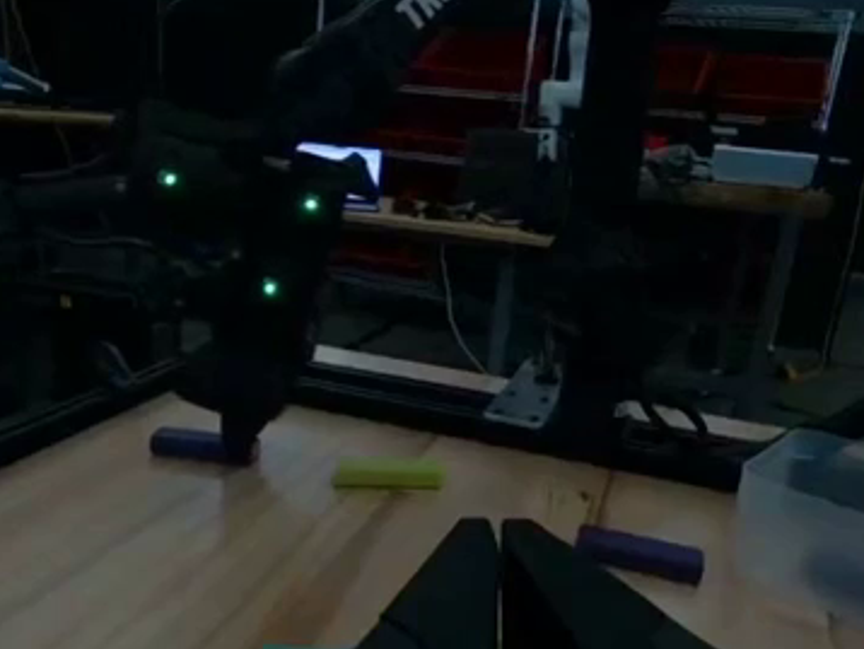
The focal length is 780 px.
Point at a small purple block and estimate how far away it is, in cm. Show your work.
Position in the image: (667, 560)
Edge pixels: (579, 540), (703, 569)
Span in pixels = √((703 - 579)² + (569 - 540)²) = 127 px
Physical span ≈ 7.5 cm
Depth = focal length · physical span / span in pixels = 780 · 7.5 / 127 = 46.1 cm
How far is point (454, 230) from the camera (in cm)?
257.6
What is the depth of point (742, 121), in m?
3.406
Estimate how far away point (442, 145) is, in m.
3.648
